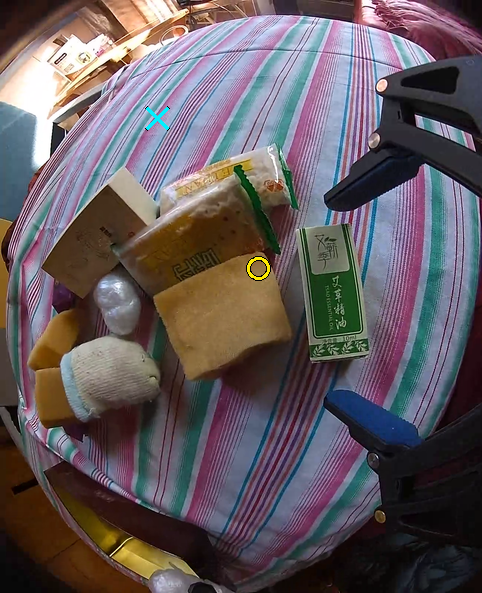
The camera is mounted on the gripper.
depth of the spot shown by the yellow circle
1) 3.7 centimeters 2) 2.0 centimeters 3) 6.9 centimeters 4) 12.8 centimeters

4)

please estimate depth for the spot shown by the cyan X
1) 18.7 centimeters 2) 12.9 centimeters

1)

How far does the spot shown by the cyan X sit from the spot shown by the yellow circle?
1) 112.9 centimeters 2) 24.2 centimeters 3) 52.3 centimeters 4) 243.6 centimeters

2)

